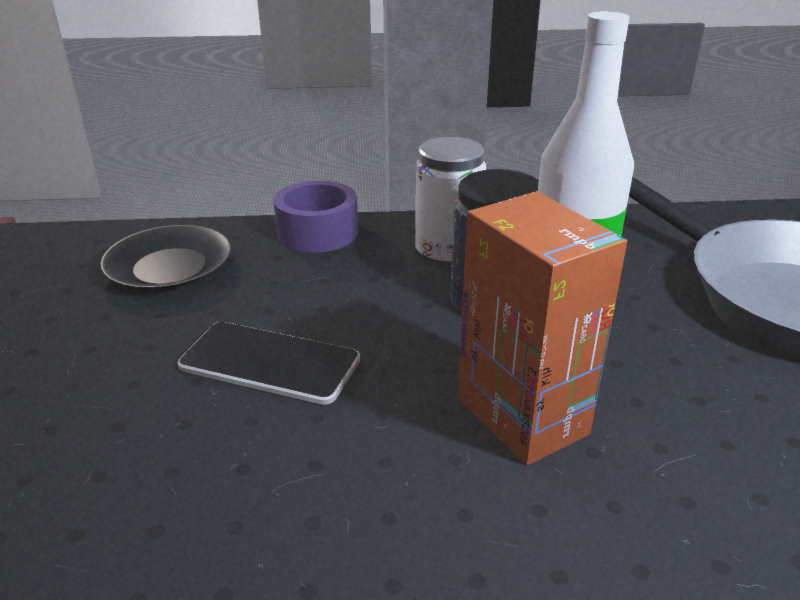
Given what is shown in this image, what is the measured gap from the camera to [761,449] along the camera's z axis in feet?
1.89

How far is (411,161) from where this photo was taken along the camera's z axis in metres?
2.22

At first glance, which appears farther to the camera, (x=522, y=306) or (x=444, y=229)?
(x=444, y=229)

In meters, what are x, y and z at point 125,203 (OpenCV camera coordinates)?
(-1.034, -0.363, 2.700)

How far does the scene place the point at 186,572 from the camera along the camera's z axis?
0.48 metres

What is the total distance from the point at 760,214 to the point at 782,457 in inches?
18.19

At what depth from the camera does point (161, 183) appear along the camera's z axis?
2.85 meters

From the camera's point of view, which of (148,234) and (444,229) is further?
(148,234)

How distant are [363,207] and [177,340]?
6.563ft

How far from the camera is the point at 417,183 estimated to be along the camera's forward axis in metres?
0.80

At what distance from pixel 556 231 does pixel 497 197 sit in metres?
0.17

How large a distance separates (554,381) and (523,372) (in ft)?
0.08

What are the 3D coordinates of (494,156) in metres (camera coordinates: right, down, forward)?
(0.406, -0.617, 3.081)

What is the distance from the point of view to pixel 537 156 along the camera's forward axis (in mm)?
3079

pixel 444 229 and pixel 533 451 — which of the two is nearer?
pixel 533 451

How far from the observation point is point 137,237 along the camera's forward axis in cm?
84.8

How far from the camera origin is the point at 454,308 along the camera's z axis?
0.75 m

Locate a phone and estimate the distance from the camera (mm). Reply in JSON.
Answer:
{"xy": [271, 362], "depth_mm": 661}

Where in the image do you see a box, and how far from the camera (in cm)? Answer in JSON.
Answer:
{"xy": [536, 321], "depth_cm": 49.6}
